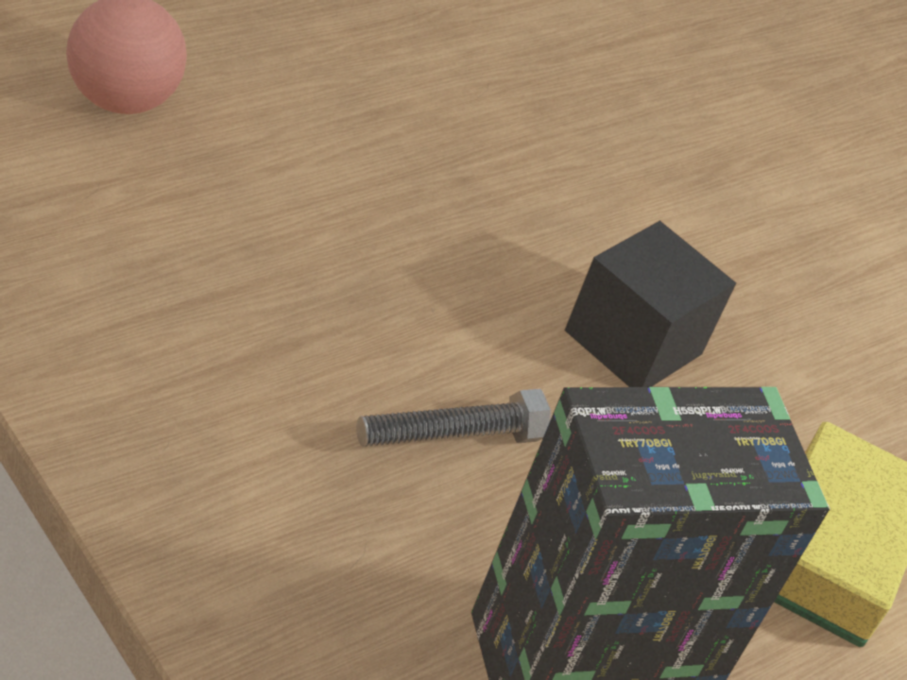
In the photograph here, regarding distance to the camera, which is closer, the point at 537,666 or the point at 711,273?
the point at 537,666

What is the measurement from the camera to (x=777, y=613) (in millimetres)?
893

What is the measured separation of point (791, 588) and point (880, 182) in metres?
0.374

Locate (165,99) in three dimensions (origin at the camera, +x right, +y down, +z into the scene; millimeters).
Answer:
(-162, -136, 1023)

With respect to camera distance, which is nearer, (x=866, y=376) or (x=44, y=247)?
(x=44, y=247)

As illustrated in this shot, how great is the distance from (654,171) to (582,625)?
43.4 cm

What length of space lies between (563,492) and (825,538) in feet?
0.673

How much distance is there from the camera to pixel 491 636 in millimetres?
820

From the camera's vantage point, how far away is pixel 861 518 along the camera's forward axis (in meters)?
0.902

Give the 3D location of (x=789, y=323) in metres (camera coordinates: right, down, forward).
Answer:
(0.194, -0.010, 1.047)

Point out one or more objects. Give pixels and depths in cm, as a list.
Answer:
- block (649,306): 94.4 cm
- box (648,535): 71.2 cm

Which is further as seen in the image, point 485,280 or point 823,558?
point 485,280

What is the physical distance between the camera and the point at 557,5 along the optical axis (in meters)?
1.219

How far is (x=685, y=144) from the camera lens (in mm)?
1143

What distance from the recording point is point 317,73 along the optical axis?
110.5cm

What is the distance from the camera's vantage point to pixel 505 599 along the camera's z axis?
802 millimetres

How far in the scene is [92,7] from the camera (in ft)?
3.292

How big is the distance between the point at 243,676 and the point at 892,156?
0.609 m
